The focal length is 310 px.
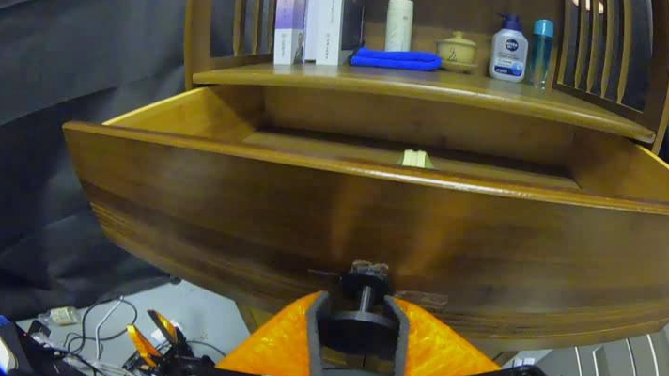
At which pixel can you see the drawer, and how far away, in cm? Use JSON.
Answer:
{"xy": [405, 220], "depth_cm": 12.9}

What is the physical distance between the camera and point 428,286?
5.70 inches

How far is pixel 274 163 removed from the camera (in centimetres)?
13.4

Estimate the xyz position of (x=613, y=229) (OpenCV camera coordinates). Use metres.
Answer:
(0.131, 0.025, 0.100)

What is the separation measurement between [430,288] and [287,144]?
314mm

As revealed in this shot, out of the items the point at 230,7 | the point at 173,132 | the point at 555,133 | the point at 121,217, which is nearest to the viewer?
the point at 121,217

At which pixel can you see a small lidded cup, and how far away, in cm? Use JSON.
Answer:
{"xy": [457, 53], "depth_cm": 42.9}

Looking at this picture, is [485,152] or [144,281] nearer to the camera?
[485,152]

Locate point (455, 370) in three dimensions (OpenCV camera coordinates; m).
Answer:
(0.036, 0.067, 0.075)

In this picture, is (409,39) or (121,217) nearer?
(121,217)

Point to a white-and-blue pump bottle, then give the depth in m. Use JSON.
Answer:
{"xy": [508, 49], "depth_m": 0.395}

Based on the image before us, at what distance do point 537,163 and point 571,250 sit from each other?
332 millimetres

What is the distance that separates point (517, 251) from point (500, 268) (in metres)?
0.014

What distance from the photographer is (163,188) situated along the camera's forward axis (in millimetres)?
161

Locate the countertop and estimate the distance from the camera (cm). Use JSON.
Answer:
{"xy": [414, 91], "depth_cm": 25.8}

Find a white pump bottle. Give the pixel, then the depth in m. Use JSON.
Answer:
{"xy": [399, 13], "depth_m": 0.415}

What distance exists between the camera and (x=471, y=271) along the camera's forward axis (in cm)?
13.4

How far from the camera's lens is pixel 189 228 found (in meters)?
0.172

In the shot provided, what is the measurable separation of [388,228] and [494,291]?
72mm

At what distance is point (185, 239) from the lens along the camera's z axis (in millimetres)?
179

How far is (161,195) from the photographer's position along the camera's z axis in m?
0.165

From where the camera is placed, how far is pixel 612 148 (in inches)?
9.43

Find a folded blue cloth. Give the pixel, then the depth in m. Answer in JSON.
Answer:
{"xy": [396, 59], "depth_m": 0.407}
